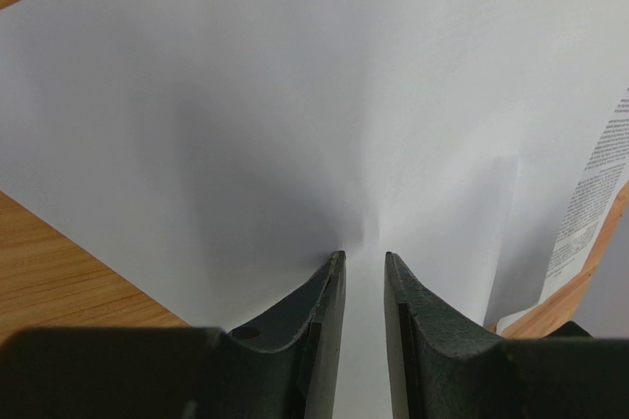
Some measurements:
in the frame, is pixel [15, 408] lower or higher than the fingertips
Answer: lower
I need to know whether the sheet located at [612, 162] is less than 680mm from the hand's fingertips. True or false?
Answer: true
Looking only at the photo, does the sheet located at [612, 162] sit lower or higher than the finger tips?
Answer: higher
